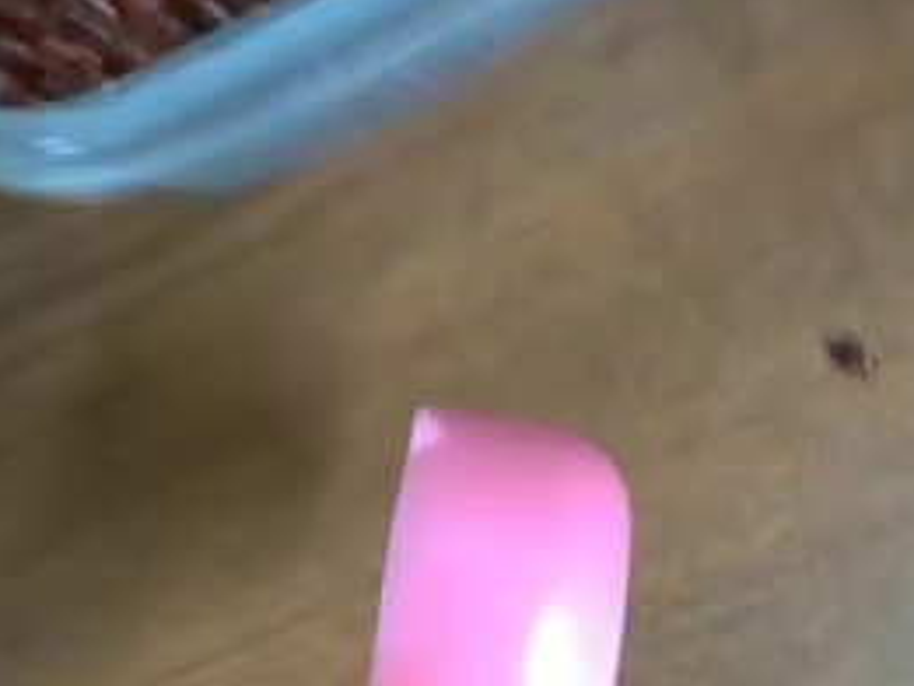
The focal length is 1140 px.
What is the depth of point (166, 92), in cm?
15.6
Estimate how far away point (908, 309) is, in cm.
20.3
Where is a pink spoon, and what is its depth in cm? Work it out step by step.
Pixel: (509, 537)
Endpoints: (380, 629), (619, 665)
Size in the image = √((619 − 380)² + (665 − 629)²) = 242 px
True size ≈ 2.6 cm
Depth = focal length × true size ÷ size in the image = 1140 × 2.6 ÷ 242 = 12.2 cm
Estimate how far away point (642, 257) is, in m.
0.214
